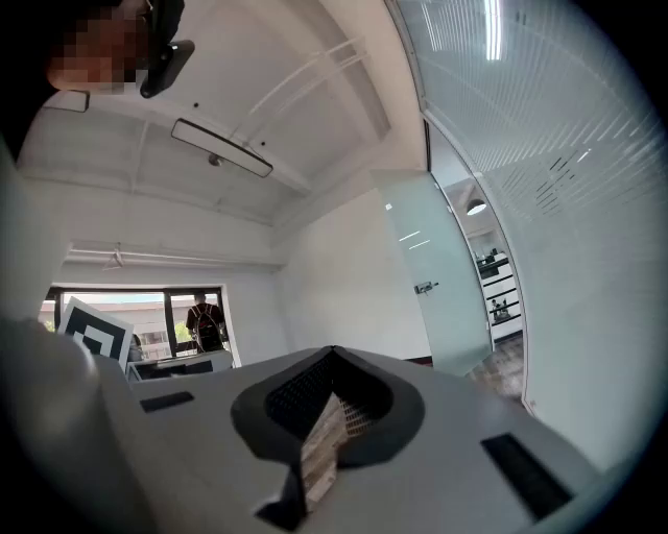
Report the depth value at the door at (448,273). Give it in meters. Digits only.
Answer: 1.32
Need depth of the surface at (306,147) from the camera. Give it in meters. Digits only.
Answer: 2.08
The door at (448,273) from the surface at (325,201), distance? Give it in meters. Digits only.
Answer: 2.12
depth of the surface at (461,173)
Give it in meters. Digits only.
Answer: 1.53
